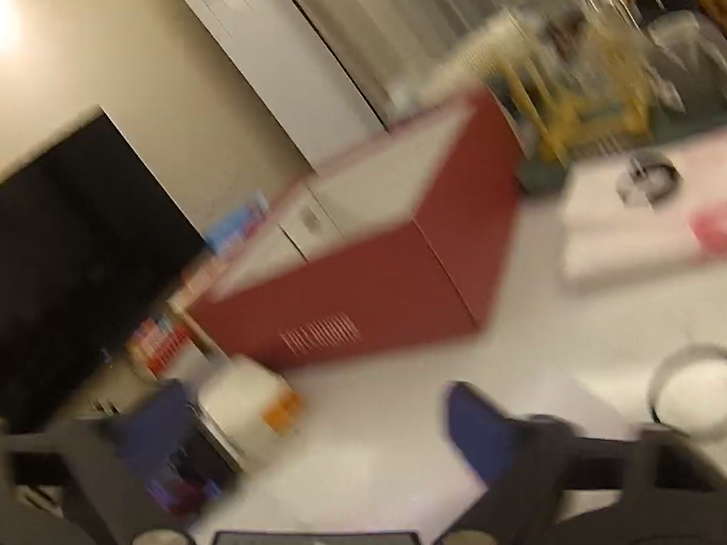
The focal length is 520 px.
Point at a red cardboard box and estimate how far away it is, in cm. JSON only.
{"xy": [382, 250], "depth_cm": 34.1}
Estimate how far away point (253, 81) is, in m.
2.113
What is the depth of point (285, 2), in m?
2.023
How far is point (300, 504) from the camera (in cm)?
32.4
